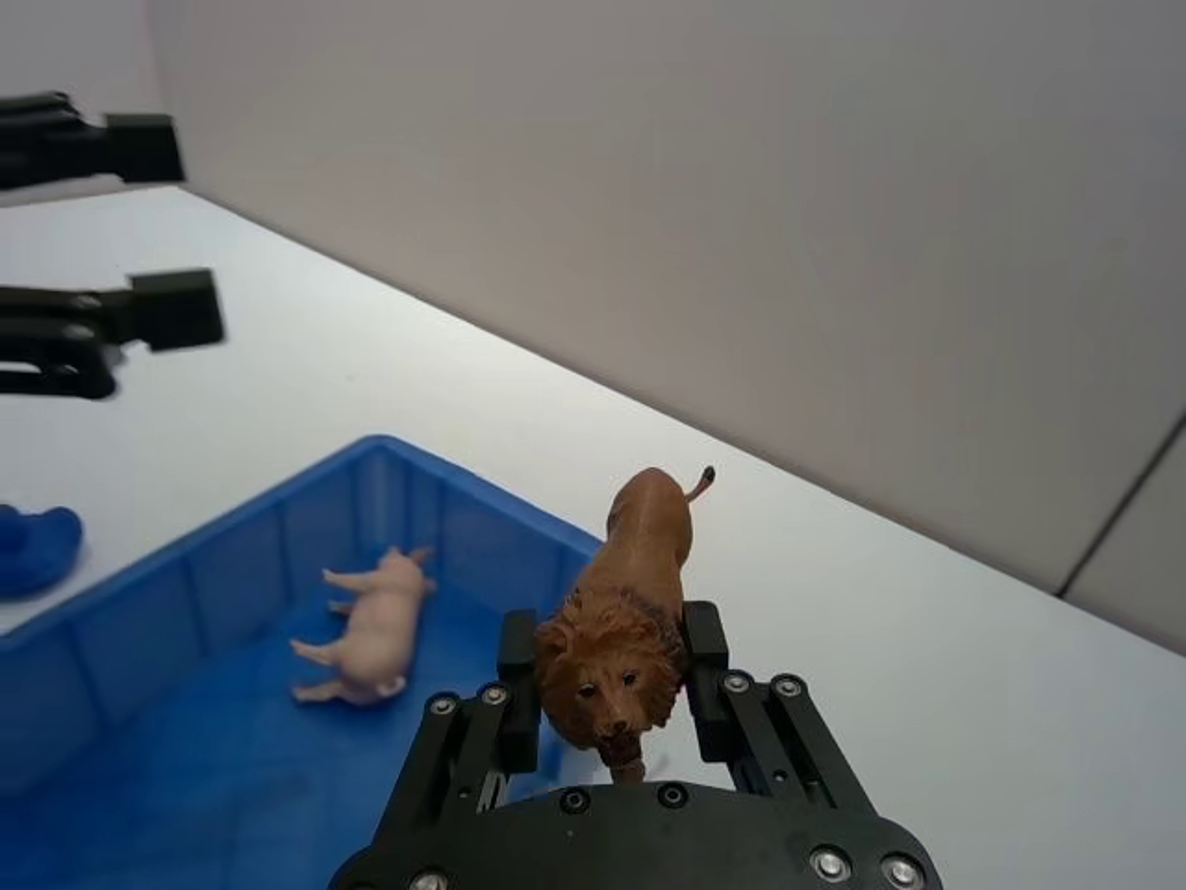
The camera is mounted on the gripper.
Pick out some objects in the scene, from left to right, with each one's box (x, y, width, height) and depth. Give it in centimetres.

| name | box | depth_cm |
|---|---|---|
| blue plastic object | [0, 438, 599, 452] | 29.8 |
| pink pig figurine | [291, 547, 144, 159] | 31.7 |

